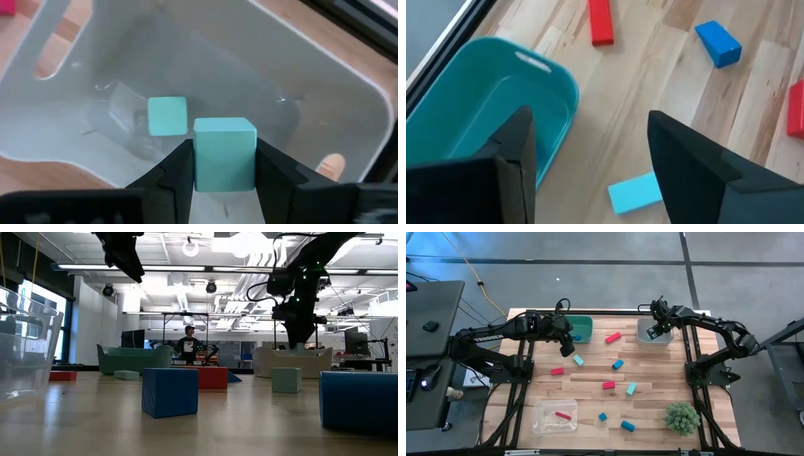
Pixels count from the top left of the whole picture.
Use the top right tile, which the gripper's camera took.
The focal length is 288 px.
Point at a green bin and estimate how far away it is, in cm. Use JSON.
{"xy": [471, 112], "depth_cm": 35.8}
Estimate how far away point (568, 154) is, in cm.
34.0
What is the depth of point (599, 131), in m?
0.347
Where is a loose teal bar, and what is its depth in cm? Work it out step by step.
Location: (635, 194)
Edges: (629, 179), (639, 208)
Span in pixels = sqrt((639 - 629)^2 + (208 - 179)^2) = 31 px
Real span ≈ 3.1 cm
Depth = focal length * real span / span in pixels = 288 * 3.1 / 31 = 28.8 cm
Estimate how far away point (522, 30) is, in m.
0.410
